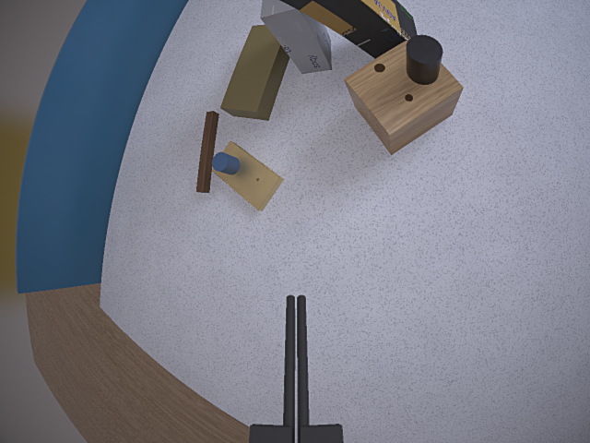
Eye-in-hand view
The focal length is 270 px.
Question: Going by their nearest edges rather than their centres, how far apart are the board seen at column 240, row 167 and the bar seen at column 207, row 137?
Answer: 0.8 centimeters

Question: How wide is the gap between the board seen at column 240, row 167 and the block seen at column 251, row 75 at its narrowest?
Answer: 3.6 centimeters

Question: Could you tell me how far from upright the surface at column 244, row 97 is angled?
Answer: 90°

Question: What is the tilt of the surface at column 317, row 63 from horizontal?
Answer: 90°

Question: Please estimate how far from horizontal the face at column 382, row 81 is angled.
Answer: 0°

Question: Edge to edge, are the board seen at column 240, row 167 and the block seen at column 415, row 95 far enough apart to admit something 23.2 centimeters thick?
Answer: nope

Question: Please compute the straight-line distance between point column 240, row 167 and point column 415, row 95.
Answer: 21.7 centimeters

